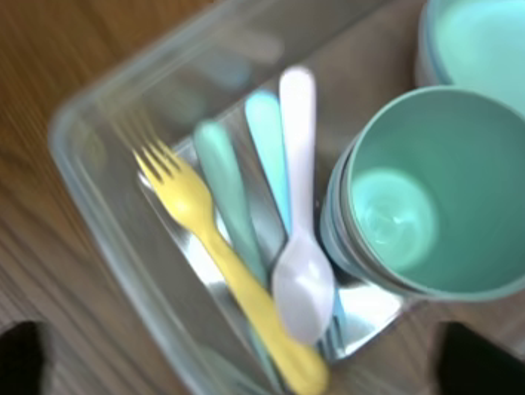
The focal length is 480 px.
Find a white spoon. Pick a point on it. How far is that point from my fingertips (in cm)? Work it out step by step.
Where the fingertips would meet: pixel (231, 350), depth ≈ 9.5 cm
White spoon: pixel (304, 284), depth ≈ 25.7 cm
Forward = object depth − fingertip depth = 25.7 − 9.5 = 16.2 cm
Right of the fingertips ≈ 3.9 cm
Down from the fingertips ≈ 2.4 cm
Distance = √(forward² + right² + down²) = √(16.2² + 3.9² + 2.4²) = 16.8 cm
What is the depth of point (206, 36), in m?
0.215
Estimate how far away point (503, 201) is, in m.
0.186
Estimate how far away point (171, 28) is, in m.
0.319
